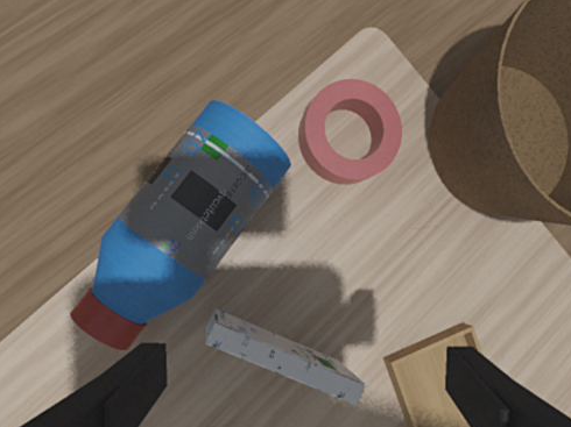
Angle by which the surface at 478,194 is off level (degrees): 80
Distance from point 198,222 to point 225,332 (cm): 5
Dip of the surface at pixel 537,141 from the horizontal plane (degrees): 0
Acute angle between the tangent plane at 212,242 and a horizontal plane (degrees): 44
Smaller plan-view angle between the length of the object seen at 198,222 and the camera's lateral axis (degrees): 54
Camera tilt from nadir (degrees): 11
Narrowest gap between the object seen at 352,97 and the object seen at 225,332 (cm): 9
